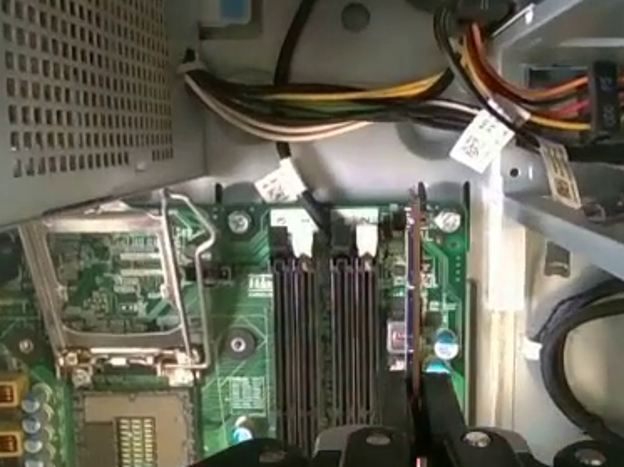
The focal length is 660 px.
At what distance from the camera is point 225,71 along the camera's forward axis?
23.4 centimetres

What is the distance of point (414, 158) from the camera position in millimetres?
235

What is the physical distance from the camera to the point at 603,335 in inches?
9.68

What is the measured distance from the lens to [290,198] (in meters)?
0.235

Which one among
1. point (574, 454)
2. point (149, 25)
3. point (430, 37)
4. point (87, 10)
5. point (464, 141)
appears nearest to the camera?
point (574, 454)

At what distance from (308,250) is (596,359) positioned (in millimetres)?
122

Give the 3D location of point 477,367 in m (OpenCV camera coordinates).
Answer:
(0.062, 0.050, 0.245)

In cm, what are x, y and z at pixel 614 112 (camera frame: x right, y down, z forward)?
(9.3, -3.7, 19.5)

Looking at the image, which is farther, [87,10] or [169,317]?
[169,317]

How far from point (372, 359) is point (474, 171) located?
76mm

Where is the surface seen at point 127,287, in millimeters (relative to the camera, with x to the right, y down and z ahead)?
(-64, 19, 237)

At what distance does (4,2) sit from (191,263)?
0.129 m

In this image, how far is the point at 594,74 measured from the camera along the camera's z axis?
7.69 inches

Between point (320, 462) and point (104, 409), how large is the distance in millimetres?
150

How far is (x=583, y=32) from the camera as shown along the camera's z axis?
14.5 cm

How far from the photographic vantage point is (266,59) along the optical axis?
23.3cm

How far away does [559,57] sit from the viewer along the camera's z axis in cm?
18.9

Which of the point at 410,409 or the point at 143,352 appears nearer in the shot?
the point at 410,409

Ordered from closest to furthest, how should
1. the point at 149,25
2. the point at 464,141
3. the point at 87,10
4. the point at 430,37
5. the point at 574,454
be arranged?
the point at 574,454 → the point at 87,10 → the point at 149,25 → the point at 464,141 → the point at 430,37

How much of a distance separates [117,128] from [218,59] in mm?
88

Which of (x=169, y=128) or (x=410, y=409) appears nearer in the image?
(x=410, y=409)

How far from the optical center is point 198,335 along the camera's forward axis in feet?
0.781

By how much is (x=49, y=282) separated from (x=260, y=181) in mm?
77
